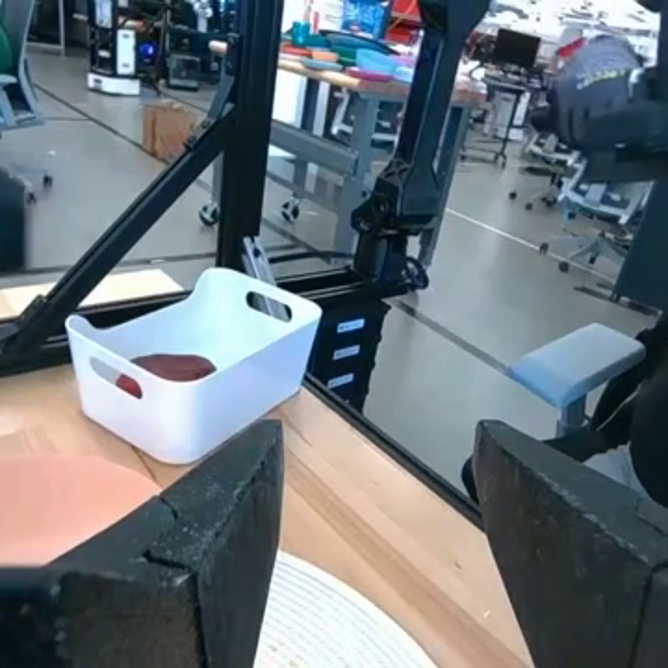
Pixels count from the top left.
Teleop check: in the wrist view, should I jog up or down to line up with the pink plate located at (0, 513), and how far (cm)? Answer: Down by 15.8 cm.
